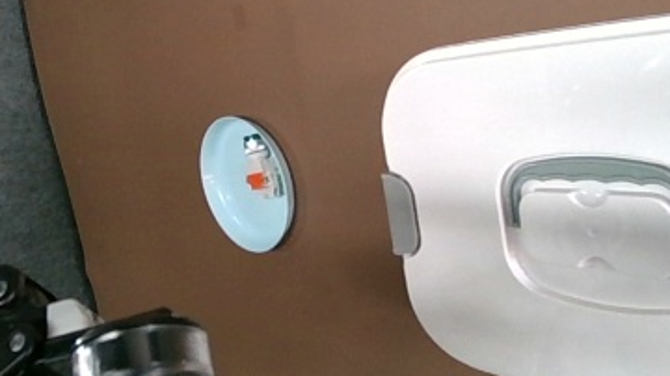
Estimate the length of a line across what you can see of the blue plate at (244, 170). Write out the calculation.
Real size: about 18.3 cm
Edge pixels: (225, 118), (269, 250)
Apparent size = sqrt((269 - 225)^2 + (250 - 118)^2) = 139 px
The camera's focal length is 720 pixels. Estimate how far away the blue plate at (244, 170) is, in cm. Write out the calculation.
Distance from the camera = focal length * real size / apparent size = 720 * 18.3 / 139 = 94.8 cm
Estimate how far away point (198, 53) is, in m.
0.99
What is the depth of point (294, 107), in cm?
85.6
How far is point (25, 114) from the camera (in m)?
1.46
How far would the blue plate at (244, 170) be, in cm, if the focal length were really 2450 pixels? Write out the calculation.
Distance from the camera = focal length * real size / apparent size = 2450 * 18.3 / 139 = 322.6 cm
